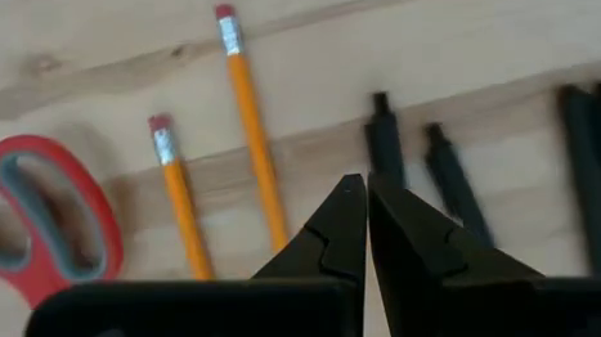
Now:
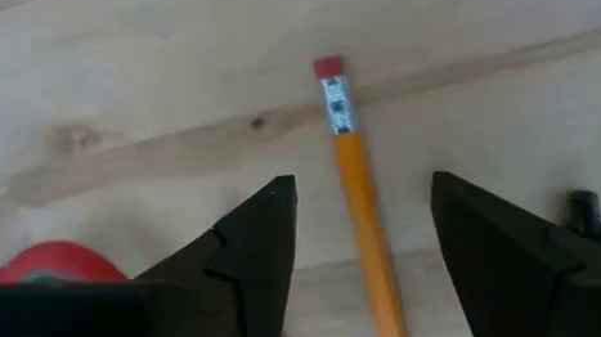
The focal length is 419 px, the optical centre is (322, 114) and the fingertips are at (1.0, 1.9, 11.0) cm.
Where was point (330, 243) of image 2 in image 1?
[227, 136]
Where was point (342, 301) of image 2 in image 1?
[237, 179]
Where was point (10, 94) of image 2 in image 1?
out of view
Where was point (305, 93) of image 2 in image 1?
[208, 31]
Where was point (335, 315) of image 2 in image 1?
[232, 190]
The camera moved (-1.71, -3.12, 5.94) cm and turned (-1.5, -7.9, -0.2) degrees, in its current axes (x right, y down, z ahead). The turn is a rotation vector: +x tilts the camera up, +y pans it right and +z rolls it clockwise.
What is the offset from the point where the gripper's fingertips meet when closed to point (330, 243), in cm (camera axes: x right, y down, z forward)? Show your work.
Same point in image 1: (227, 136)
Lens distortion: small
Corrected for the turn = (227, 136) rotated by (1.5, 7.9, 0.2) degrees = (286, 124)
Shift in y = 124 - 243 = -119 px
Pixels from centre = 124 - 114 = 10 px
Depth = (focal length × move down - pixels from centre × move ahead) / shift = (419 × (-3.12) - 10 × 5.94) / (-119) = (-1307.28 - 59.4) / (-119) = -1366.68 / (-119) = 11.5 cm
Right of the camera = (x - centre x) × depth / focal length = (330 - 322) × 11.5 / 419 = 0.2 cm
Down from the camera = (y - centre y) × depth / focal length = (243 - 114) × 11.5 / 419 = 3.5 cm
From the fingertips = (right, down, depth) - fingertips = (0.2, 3.5, 11.5) - (1.0, 1.9, 11.0) = (-0.8, 1.6, 0.5) cm
Between the fingers? maybe
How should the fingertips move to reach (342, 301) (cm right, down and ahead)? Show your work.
Same point in image 1: (237, 179)
Lens distortion: small
Corrected for the turn = (237, 179) rotated by (1.5, 7.9, 0.2) degrees = (296, 167)
Shift in y = 167 - 301 = -134 px
Pixels from centre = 167 - 114 = 53 px
Depth = (focal length × move down - pixels from centre × move ahead) / shift = (419 × (-3.12) - 53 × 5.94) / (-134) = (-1307.28 - 314.82) / (-134) = -1622.1 / (-134) = 12.1 cm
Right of the camera = (x - centre x) × depth / focal length = (342 - 322) × 12.1 / 419 = 0.6 cm
Down from the camera = (y - centre y) × depth / focal length = (301 - 114) × 12.1 / 419 = 5.4 cm
From the fingertips = (right, down, depth) - fingertips = (0.6, 5.4, 12.1) - (1.0, 1.9, 11.0) = (-0.4, 3.5, 1.1) cm
Between the fingers? no
